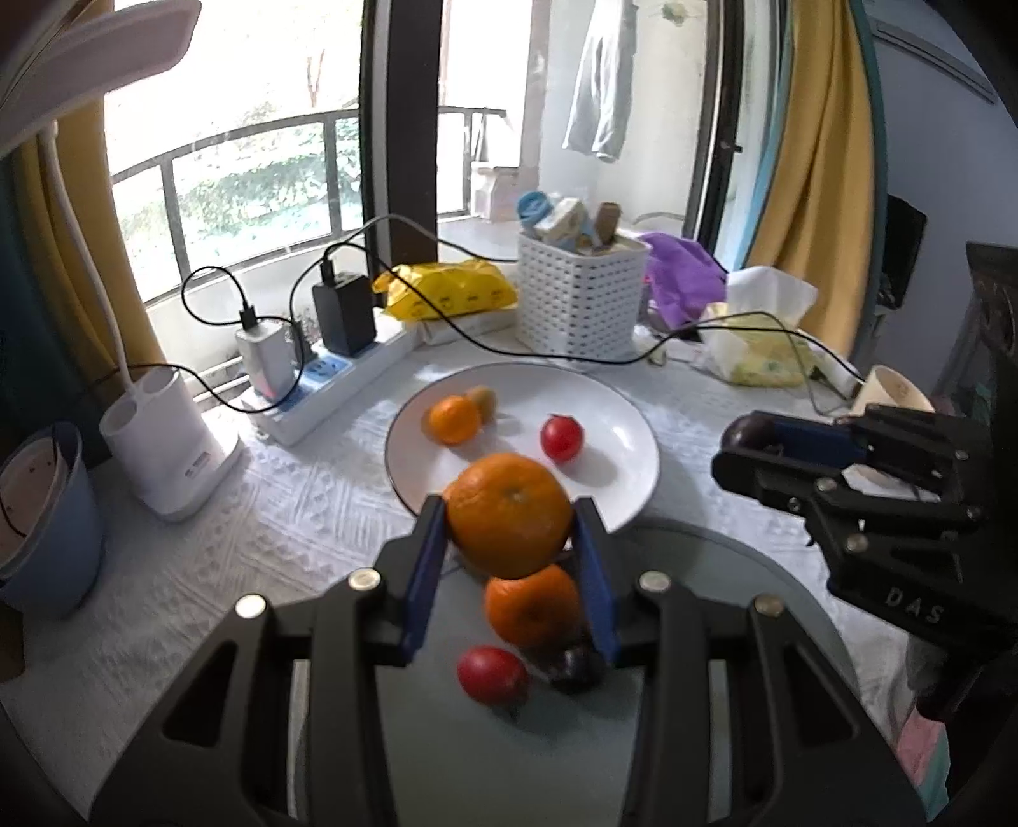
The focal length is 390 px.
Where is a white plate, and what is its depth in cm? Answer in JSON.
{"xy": [611, 406], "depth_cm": 28.6}
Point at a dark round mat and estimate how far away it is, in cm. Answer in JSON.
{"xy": [731, 560], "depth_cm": 20.4}
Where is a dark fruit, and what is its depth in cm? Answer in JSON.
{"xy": [576, 667], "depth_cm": 14.3}
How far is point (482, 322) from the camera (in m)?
0.40
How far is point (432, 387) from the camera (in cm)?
29.1
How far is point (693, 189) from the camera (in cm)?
81.5
